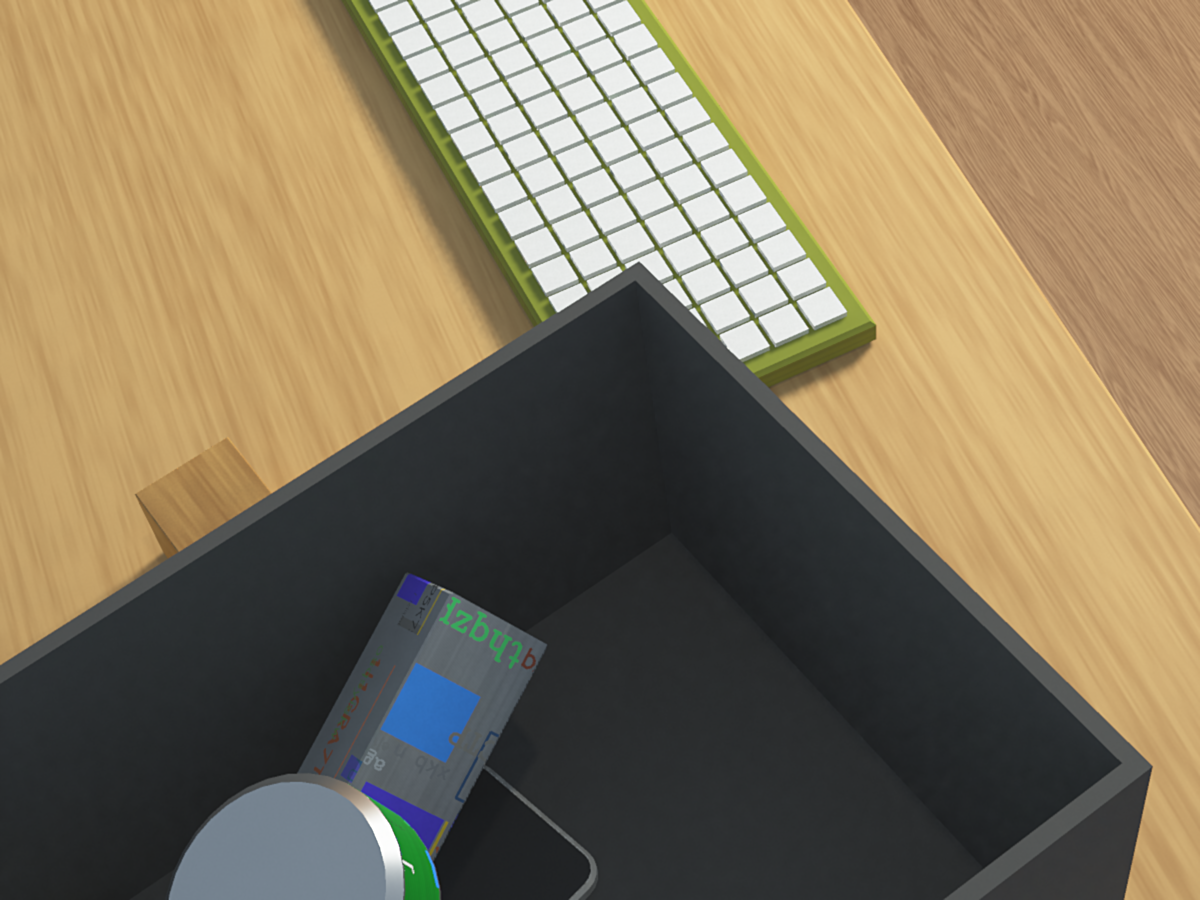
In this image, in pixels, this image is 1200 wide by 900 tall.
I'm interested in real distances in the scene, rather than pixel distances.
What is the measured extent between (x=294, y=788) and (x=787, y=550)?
0.21 metres

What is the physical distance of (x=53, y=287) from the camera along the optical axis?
105.4cm

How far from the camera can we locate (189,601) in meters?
0.76

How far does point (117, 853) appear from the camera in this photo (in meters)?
0.84

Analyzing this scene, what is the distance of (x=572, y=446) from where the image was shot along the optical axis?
2.773 ft

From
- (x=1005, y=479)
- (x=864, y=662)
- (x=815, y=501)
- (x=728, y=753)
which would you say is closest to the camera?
(x=815, y=501)

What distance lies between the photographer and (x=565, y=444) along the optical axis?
2.760 ft

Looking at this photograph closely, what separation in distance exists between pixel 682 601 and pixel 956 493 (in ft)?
0.41

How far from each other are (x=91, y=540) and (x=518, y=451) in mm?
241

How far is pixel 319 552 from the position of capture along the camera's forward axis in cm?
79.0

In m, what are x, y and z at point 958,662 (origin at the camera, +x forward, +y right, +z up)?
(0.740, 0.119, -0.070)

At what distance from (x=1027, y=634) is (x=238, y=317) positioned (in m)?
0.39

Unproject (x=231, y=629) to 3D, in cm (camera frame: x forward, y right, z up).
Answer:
(78.8, -13.0, -6.3)

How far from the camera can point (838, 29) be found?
1.10 metres

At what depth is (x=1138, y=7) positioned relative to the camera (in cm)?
224.5

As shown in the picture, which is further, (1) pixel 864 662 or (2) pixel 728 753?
(2) pixel 728 753

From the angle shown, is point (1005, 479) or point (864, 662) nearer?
point (864, 662)

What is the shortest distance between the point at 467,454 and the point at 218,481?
0.524ft

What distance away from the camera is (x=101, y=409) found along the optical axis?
1.01 m

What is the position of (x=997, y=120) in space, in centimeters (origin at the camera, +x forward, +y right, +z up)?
(217.7, 38.8, 32.1)

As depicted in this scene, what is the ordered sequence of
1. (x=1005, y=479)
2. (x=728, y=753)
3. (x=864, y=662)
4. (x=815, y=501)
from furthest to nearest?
(x=1005, y=479) → (x=728, y=753) → (x=864, y=662) → (x=815, y=501)

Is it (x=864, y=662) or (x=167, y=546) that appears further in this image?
(x=167, y=546)

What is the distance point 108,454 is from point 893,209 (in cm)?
37.3
